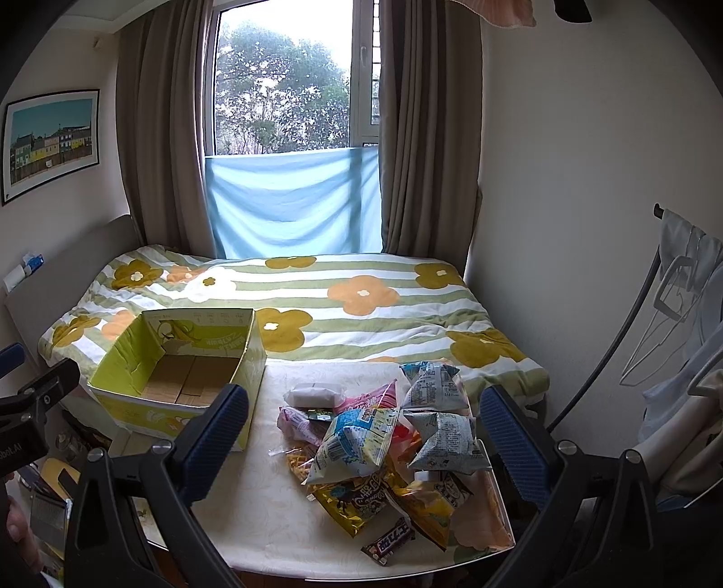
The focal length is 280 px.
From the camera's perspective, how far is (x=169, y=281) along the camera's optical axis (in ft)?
3.719

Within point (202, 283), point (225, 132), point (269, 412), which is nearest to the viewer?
point (269, 412)

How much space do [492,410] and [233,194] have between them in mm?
1708

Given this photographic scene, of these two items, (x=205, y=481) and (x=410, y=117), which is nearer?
(x=205, y=481)

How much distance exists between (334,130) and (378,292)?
1051 millimetres

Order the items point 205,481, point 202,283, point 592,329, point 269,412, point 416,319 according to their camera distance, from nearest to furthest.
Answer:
point 205,481 < point 269,412 < point 592,329 < point 416,319 < point 202,283

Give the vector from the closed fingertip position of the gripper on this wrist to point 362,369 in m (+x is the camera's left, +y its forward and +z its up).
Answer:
(0.000, 0.413, -0.084)

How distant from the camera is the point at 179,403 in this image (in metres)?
0.430

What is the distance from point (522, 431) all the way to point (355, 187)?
159.8 centimetres

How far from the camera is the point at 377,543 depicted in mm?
254

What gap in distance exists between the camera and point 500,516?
0.263 metres

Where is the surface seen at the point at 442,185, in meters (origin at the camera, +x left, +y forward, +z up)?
(-0.449, 1.389, 0.681)

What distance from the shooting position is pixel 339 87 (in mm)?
1264

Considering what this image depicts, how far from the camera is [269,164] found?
138.3cm

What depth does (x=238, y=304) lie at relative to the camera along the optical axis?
1.035m

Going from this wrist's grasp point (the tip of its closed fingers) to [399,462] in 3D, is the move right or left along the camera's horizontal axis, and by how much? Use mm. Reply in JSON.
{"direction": "right", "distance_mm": 52}

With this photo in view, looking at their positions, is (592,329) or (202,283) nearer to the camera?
(592,329)

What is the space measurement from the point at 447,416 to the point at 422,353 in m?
0.460

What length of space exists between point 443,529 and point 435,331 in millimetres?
724

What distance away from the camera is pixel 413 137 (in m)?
1.235

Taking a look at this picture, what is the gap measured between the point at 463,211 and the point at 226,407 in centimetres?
159.9

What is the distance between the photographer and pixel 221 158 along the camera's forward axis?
51.63 inches

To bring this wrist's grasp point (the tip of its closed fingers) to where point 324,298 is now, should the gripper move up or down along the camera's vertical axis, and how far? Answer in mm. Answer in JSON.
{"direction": "up", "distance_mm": 75}

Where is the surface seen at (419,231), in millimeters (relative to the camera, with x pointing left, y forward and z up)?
(-328, 1510, 438)

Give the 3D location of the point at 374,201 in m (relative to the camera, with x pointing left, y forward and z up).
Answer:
(-0.075, 1.537, 0.624)

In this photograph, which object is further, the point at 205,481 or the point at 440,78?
the point at 440,78

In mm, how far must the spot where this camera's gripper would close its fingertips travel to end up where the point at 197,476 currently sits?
85
